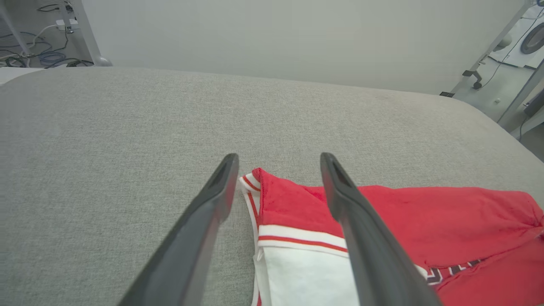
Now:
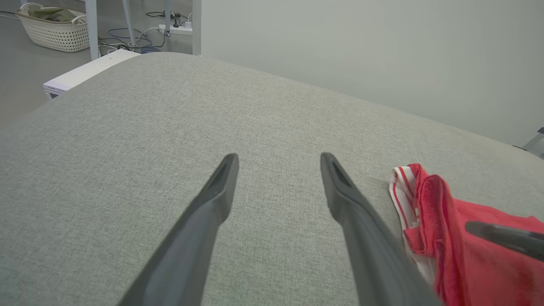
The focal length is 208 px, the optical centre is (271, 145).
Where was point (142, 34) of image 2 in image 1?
[37, 37]
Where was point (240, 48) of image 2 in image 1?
[145, 40]
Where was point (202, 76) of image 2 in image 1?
[79, 98]
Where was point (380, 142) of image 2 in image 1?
[301, 135]
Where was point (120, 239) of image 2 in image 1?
out of view
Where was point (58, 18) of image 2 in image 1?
out of view
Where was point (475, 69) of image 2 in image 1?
[396, 25]
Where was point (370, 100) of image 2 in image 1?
[302, 73]
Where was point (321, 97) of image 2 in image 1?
[235, 92]
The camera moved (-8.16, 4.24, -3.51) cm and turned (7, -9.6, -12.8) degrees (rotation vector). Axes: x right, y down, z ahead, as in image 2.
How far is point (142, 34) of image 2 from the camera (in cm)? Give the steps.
In image 1: (37, 37)
Lens distortion: too large to triangulate
Depth ≈ 135.0 cm
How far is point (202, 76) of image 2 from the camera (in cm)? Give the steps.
In image 1: (79, 98)
Lens distortion: too large to triangulate
Depth ≈ 37.1 cm
